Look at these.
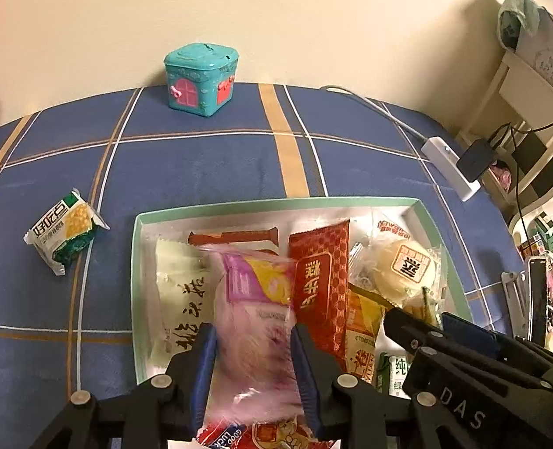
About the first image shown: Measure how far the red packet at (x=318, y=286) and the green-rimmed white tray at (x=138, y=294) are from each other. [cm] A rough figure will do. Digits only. 13
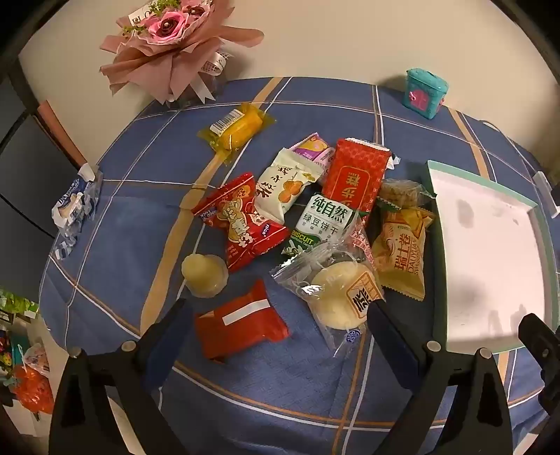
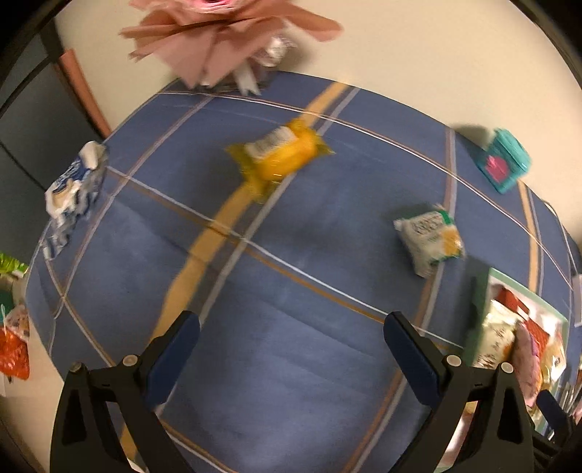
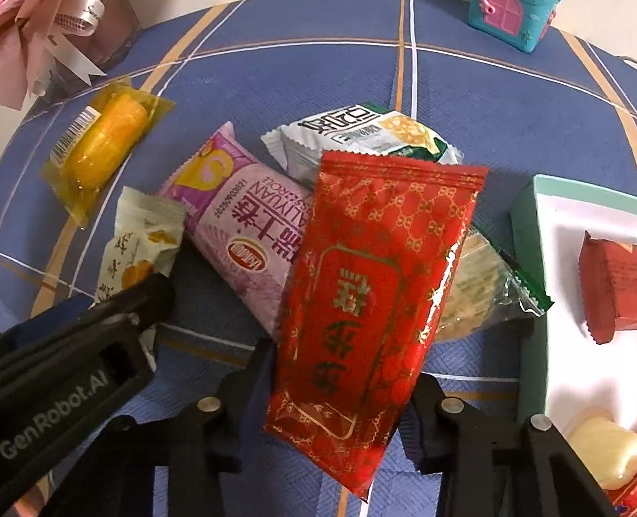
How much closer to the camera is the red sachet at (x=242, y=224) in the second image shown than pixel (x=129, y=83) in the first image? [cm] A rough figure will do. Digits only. 16
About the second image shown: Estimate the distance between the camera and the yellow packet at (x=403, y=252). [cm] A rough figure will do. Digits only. 16
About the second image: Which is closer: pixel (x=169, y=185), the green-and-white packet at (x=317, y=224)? green-and-white packet at (x=317, y=224)
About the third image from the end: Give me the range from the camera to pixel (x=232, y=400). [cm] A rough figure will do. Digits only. 16
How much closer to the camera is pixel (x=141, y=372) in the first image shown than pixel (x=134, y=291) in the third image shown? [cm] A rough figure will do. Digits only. 6
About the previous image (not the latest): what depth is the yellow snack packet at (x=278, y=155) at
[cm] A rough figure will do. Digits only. 22
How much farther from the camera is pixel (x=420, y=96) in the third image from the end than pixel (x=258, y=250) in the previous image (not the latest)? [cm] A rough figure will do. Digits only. 6
